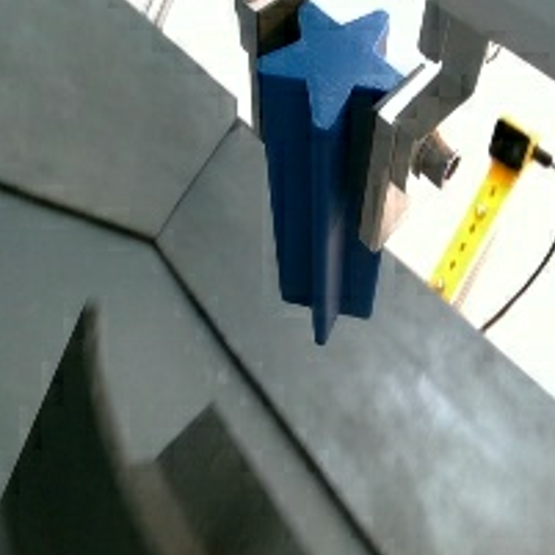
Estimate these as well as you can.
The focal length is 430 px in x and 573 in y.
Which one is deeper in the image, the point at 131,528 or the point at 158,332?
the point at 158,332

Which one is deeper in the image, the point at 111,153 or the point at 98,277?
the point at 111,153

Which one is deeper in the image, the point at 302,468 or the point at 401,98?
the point at 302,468

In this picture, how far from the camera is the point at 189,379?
approximately 34.8 centimetres

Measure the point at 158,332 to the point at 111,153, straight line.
approximately 17.9 centimetres

